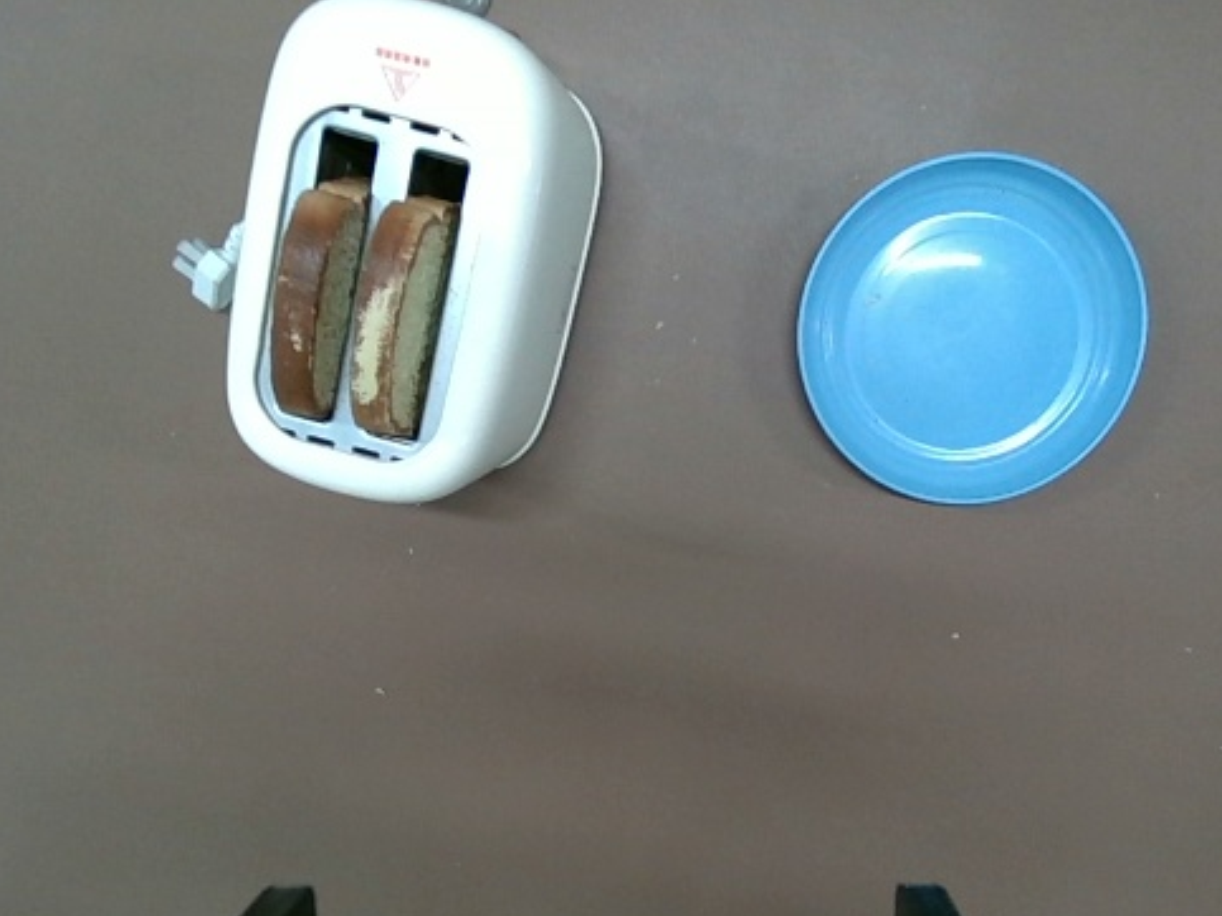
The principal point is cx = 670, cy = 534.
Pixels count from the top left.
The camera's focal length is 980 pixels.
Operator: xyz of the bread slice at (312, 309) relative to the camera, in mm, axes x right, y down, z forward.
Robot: (-152, -95, 412)
